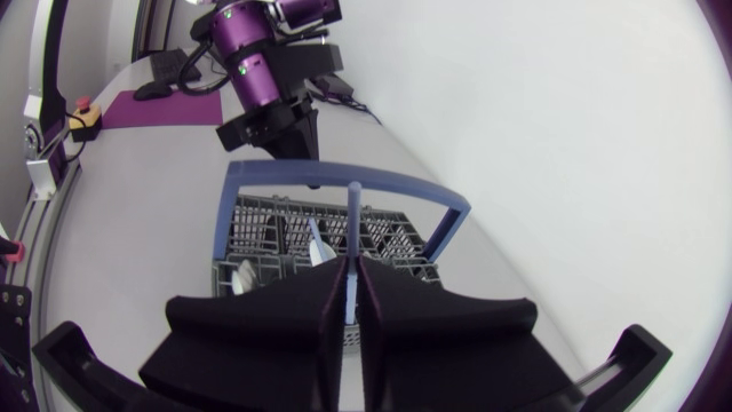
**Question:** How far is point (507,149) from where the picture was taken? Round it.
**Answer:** 22 in

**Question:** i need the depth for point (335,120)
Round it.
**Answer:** 32 in

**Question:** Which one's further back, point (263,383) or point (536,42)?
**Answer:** Point (536,42)

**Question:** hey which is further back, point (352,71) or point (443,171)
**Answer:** Point (352,71)

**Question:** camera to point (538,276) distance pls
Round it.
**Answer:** 19 in

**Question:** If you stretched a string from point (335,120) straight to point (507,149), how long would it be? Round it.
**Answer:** 21 in

